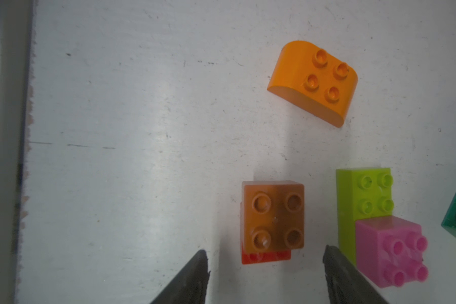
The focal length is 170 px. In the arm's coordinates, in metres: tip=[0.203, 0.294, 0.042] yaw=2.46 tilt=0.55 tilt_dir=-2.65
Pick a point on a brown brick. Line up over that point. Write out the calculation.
Brown brick: pixel (273, 214)
Going straight down, the gripper lands at: (260, 252)
Error right in the image ≈ 0.005 m
Error up in the image ≈ 0.022 m
Image right, in the arm's axes = (cos(yaw), sin(yaw)) = (cos(2.46), sin(2.46)) = (-0.777, 0.630)
Image up, in the arm's axes = (-sin(yaw), cos(yaw)) = (-0.630, -0.777)
Move = error right * image right + error up * image up = 0.005 * (-0.777, 0.630) + 0.022 * (-0.630, -0.777) = (-0.018, -0.014) m
Goal = tip + move = (0.203, 0.294) + (-0.018, -0.014) = (0.185, 0.280) m
Distance to move = sqrt((-0.018)^2 + (-0.014)^2) = 0.023 m
Lined up before moving (within 0.02 m)? 0.023 >= 0.02, so no
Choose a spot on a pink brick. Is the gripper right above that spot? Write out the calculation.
Pink brick: pixel (394, 250)
Going straight down, the gripper lands at: (260, 252)
Error right in the image ≈ 0.080 m
Error up in the image ≈ 0.000 m
Image right, in the arm's axes = (cos(yaw), sin(yaw)) = (cos(2.46), sin(2.46)) = (-0.777, 0.630)
Image up, in the arm's axes = (-sin(yaw), cos(yaw)) = (-0.630, -0.777)
Move = error right * image right + error up * image up = 0.080 * (-0.777, 0.630) + 0.000 * (-0.630, -0.777) = (-0.062, 0.050) m
Goal = tip + move = (0.203, 0.294) + (-0.062, 0.050) = (0.141, 0.344) m
Distance to move = sqrt((-0.062)^2 + 0.050^2) = 0.080 m
Lined up (within 0.02 m)? 0.080 >= 0.02, so no
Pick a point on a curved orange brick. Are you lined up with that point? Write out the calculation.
Curved orange brick: pixel (313, 81)
Going straight down, the gripper lands at: (260, 252)
Error right in the image ≈ 0.037 m
Error up in the image ≈ 0.100 m
Image right, in the arm's axes = (cos(yaw), sin(yaw)) = (cos(2.46), sin(2.46)) = (-0.777, 0.630)
Image up, in the arm's axes = (-sin(yaw), cos(yaw)) = (-0.630, -0.777)
Move = error right * image right + error up * image up = 0.037 * (-0.777, 0.630) + 0.100 * (-0.630, -0.777) = (-0.092, -0.054) m
Goal = tip + move = (0.203, 0.294) + (-0.092, -0.054) = (0.111, 0.240) m
Distance to move = sqrt((-0.092)^2 + (-0.054)^2) = 0.107 m
Lined up (within 0.02 m)? 0.107 >= 0.02, so no
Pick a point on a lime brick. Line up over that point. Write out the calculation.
Lime brick: pixel (363, 192)
Going straight down, the gripper lands at: (260, 252)
Error right in the image ≈ 0.076 m
Error up in the image ≈ 0.031 m
Image right, in the arm's axes = (cos(yaw), sin(yaw)) = (cos(2.46), sin(2.46)) = (-0.777, 0.630)
Image up, in the arm's axes = (-sin(yaw), cos(yaw)) = (-0.630, -0.777)
Move = error right * image right + error up * image up = 0.076 * (-0.777, 0.630) + 0.031 * (-0.630, -0.777) = (-0.079, 0.024) m
Goal = tip + move = (0.203, 0.294) + (-0.079, 0.024) = (0.124, 0.318) m
Distance to move = sqrt((-0.079)^2 + 0.024^2) = 0.083 m
Lined up before moving (within 0.02 m)? 0.083 >= 0.02, so no
